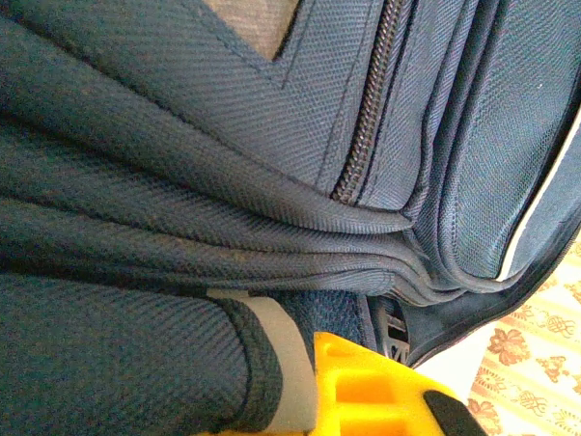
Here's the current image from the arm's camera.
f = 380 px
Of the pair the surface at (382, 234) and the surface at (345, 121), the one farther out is the surface at (382, 234).
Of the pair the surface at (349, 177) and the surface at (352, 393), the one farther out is the surface at (349, 177).
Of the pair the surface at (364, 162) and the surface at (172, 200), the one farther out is the surface at (364, 162).
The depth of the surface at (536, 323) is 65 cm.
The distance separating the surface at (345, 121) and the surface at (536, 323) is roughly 72 cm.
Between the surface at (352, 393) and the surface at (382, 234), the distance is 6 cm.
